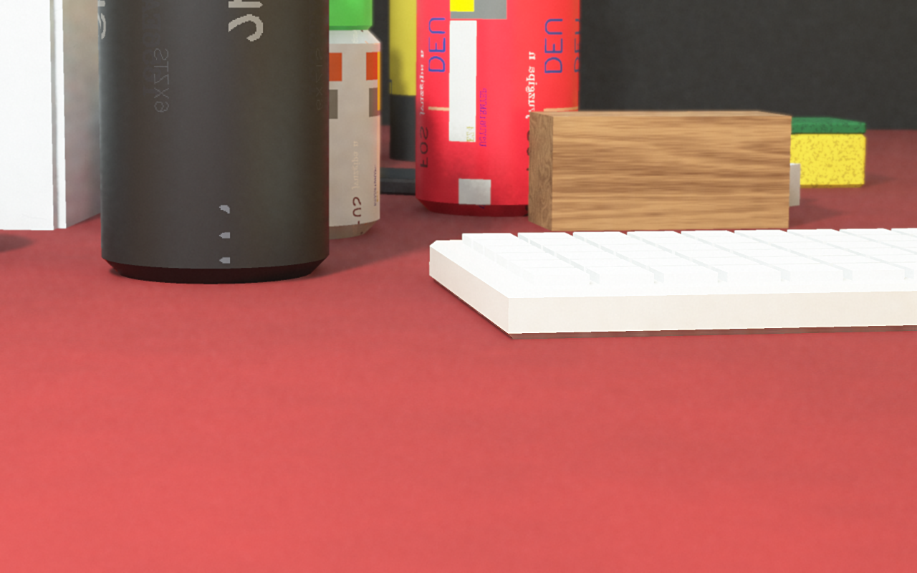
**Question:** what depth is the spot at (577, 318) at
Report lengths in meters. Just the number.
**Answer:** 0.589

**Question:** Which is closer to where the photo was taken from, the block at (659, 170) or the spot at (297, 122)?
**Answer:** spot at (297, 122)

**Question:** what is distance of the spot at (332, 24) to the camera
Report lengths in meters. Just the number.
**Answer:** 0.824

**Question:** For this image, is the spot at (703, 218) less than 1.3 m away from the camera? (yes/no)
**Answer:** yes

